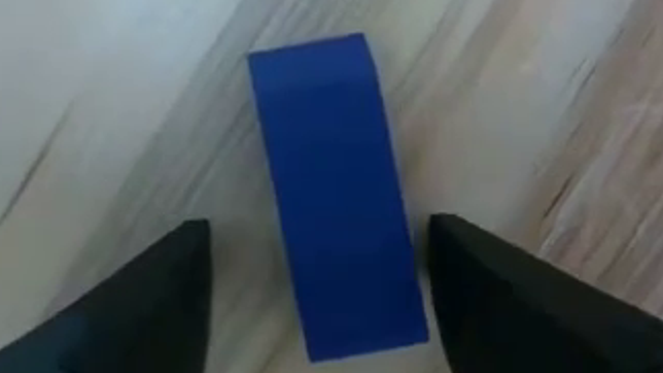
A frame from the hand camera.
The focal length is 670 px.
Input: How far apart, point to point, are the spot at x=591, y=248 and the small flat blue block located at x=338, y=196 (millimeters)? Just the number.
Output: 43
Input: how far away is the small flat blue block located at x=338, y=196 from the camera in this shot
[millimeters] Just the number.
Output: 101
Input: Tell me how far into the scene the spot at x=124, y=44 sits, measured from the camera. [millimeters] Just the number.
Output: 100
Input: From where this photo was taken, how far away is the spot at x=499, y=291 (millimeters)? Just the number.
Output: 85
